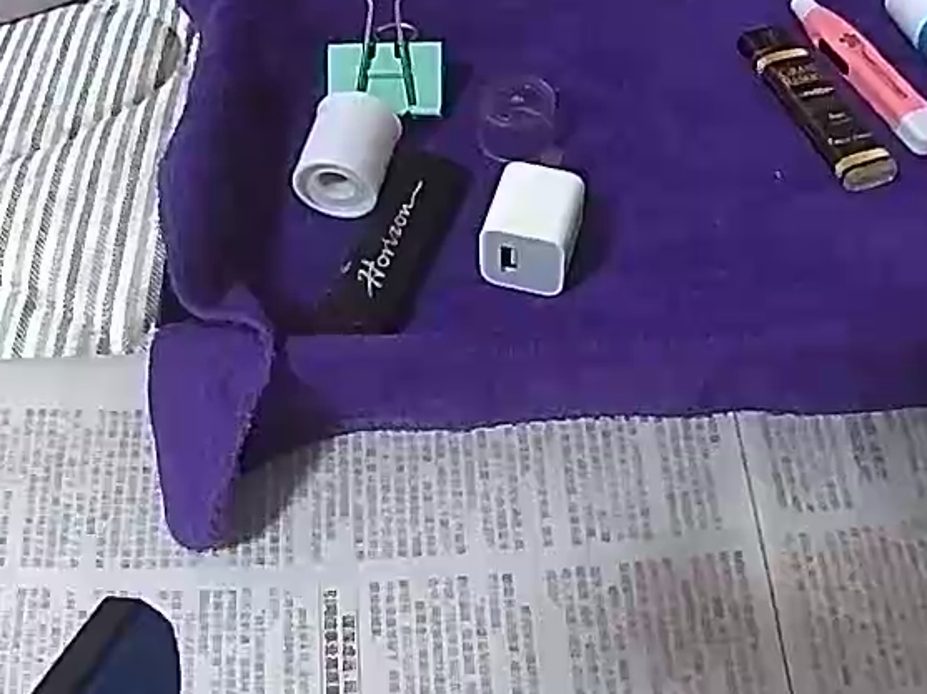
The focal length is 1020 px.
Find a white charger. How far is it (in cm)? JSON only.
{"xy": [530, 227], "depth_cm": 30.0}
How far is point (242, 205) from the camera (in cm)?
31.7
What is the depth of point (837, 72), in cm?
38.0
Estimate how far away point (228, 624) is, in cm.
26.1
